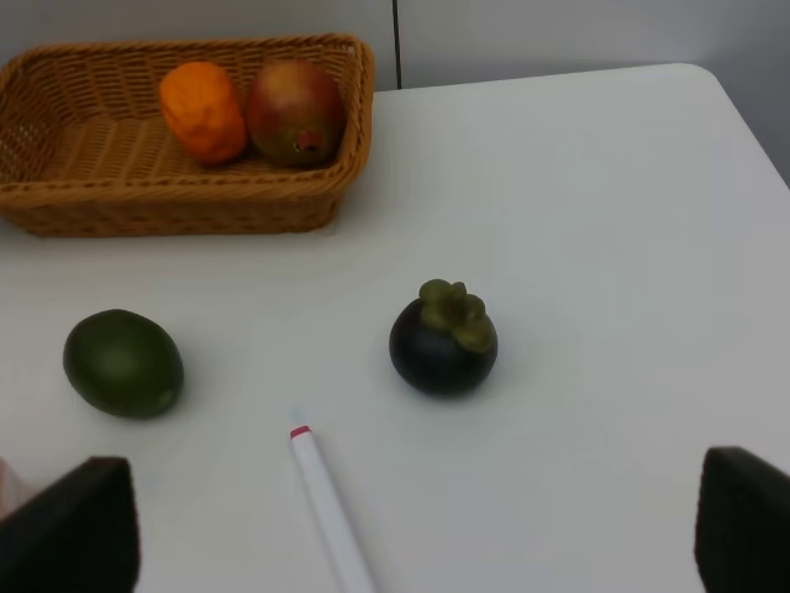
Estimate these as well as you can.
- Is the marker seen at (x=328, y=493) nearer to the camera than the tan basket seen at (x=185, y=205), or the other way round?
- the marker
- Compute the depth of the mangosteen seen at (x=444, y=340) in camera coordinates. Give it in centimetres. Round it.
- about 40 centimetres
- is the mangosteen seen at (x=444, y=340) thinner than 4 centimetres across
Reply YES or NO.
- NO
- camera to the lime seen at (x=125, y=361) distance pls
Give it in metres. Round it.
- about 0.41 metres
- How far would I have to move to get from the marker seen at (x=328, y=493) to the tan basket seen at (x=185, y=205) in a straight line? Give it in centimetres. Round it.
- about 23 centimetres
